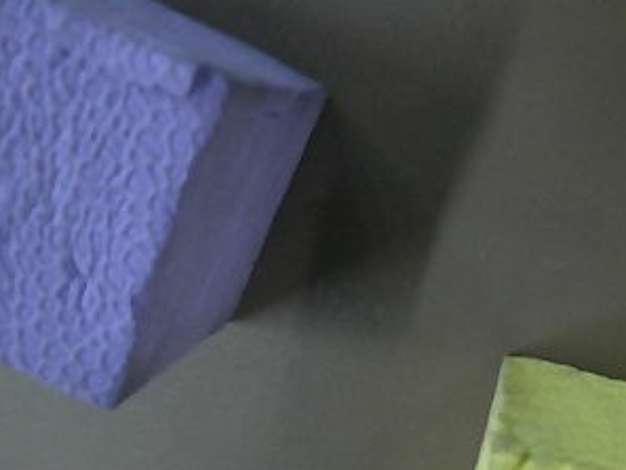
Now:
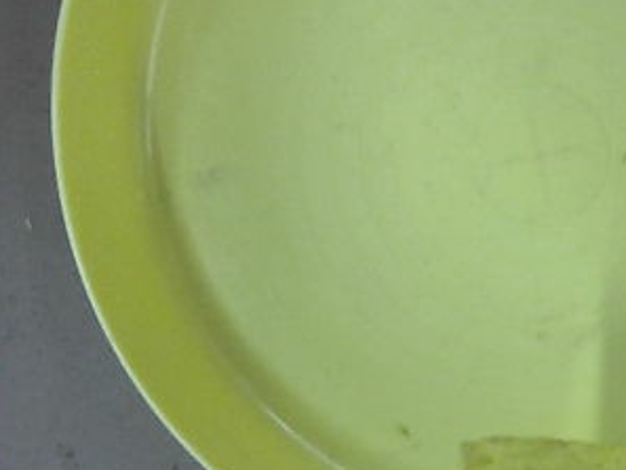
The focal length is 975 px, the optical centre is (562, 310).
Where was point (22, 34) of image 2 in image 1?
out of view
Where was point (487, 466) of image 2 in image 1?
moved
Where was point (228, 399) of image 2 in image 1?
out of view
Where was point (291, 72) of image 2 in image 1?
out of view
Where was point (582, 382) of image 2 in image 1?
out of view
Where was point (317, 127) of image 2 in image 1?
out of view
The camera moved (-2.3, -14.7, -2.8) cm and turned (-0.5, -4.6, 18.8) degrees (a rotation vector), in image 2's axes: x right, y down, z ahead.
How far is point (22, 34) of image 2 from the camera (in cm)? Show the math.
Same point in image 1: out of view, so can't triangulate
Depth ≈ 20.1 cm
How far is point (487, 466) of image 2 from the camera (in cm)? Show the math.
Same point in image 1: it moved, so can't triangulate
Depth ≈ 15.4 cm
